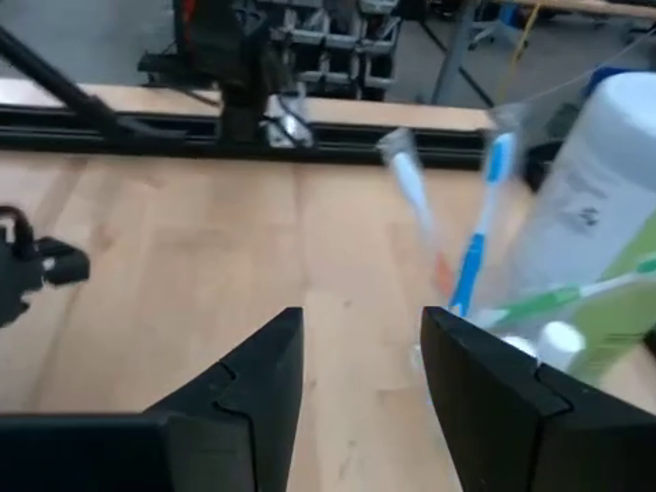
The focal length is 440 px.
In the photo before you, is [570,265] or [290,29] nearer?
[570,265]

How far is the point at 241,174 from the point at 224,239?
0.115m

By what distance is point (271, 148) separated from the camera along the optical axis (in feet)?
1.740

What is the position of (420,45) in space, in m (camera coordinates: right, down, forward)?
(0.705, -1.535, 3.407)

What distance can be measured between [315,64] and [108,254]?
1.894 meters

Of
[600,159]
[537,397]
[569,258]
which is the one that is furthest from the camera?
[569,258]

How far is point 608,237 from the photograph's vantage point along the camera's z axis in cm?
25.3

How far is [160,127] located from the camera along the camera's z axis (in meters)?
0.529

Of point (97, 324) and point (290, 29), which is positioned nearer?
point (97, 324)

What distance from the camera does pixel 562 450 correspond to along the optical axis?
5.5 centimetres

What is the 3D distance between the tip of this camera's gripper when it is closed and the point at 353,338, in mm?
259

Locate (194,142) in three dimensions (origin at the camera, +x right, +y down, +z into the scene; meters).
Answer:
(-0.156, -0.121, 0.515)

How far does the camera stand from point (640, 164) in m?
0.229

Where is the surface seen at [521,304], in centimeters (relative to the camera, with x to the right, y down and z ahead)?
(13.1, 3.9, 30.2)

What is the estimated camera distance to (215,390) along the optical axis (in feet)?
0.211

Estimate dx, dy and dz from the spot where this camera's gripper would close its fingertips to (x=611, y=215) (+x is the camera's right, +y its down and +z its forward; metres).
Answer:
(0.149, -0.036, 0.138)

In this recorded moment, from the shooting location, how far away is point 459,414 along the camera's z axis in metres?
0.084

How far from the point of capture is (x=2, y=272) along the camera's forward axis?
0.206 metres

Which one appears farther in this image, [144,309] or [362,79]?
[362,79]

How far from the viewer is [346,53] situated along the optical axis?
2.046 m

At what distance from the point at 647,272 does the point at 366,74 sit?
2.046 metres

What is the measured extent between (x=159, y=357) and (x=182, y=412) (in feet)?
0.971

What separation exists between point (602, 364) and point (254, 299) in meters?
0.268

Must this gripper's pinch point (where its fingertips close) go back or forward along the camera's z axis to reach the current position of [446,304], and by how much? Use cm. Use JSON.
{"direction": "forward", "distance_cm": 19.6}

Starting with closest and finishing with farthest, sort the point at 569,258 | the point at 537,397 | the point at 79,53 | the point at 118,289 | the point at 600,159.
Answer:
the point at 537,397 < the point at 600,159 < the point at 569,258 < the point at 118,289 < the point at 79,53

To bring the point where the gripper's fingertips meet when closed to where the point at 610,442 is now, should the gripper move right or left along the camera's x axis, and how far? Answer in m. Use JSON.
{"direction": "right", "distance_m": 0.022}

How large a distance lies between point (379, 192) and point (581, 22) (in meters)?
4.959
